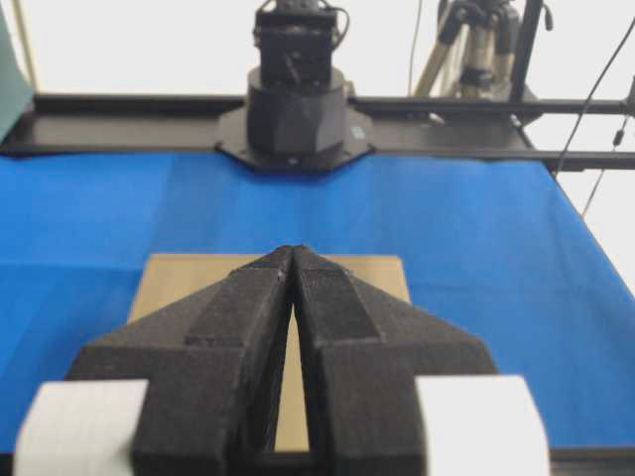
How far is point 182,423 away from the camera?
0.077 meters

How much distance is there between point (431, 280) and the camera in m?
0.561

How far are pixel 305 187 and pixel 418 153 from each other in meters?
0.175

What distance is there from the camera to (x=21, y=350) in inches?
18.54

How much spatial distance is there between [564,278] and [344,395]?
534 mm

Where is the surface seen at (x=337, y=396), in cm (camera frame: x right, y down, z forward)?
(0.4, 2.3, 8.7)

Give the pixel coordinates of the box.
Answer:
[170,283]

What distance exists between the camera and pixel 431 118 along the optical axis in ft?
2.999

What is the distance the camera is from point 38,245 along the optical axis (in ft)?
1.960

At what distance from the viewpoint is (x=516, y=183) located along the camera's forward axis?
73.7 centimetres

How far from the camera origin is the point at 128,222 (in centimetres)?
63.7

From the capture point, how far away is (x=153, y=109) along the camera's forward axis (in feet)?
2.954

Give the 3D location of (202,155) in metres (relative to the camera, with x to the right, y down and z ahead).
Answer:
(-0.128, -0.098, 0.785)

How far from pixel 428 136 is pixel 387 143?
0.065 metres

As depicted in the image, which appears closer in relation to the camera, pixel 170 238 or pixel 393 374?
pixel 393 374

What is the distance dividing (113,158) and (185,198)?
0.488ft

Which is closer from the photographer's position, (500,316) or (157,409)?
(157,409)
